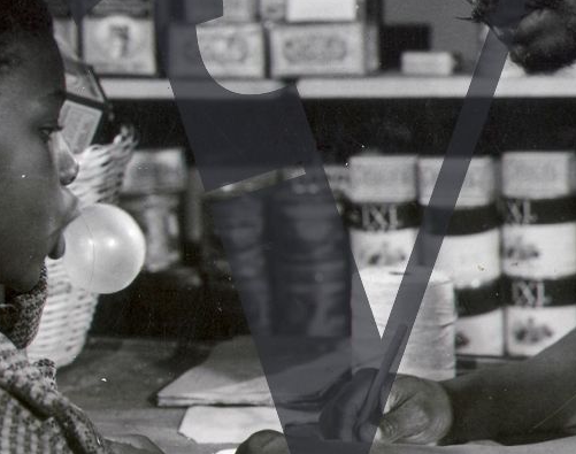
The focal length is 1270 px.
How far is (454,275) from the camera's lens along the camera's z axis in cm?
184

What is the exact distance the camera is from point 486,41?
1.78 m

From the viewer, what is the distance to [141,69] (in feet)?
6.43

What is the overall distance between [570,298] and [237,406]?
65 cm

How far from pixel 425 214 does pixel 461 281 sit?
4.5 inches

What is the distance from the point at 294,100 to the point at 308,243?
0.84 ft

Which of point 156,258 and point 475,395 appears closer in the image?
point 475,395

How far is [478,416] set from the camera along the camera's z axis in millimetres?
1291

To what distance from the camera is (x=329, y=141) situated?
82.1 inches

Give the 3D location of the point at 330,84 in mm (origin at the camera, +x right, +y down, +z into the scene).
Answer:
(64, -216, 1908)

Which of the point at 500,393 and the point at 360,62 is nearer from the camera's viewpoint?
the point at 500,393

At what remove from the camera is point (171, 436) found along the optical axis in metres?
1.33

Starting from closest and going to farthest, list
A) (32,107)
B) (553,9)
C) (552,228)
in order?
1. (32,107)
2. (553,9)
3. (552,228)

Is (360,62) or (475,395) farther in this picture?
(360,62)

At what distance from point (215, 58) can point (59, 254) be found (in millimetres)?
728

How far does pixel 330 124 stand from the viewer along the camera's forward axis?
7.04ft

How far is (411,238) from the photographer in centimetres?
187

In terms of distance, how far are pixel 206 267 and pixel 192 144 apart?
281mm

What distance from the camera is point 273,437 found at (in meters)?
1.14

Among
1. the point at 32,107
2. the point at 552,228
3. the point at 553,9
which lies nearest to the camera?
the point at 32,107

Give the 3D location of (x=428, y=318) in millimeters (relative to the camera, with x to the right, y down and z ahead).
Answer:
(155, 101, 1396)

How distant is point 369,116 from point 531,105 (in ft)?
0.88

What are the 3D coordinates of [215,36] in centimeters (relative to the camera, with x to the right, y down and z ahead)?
(-11, -29, 193)
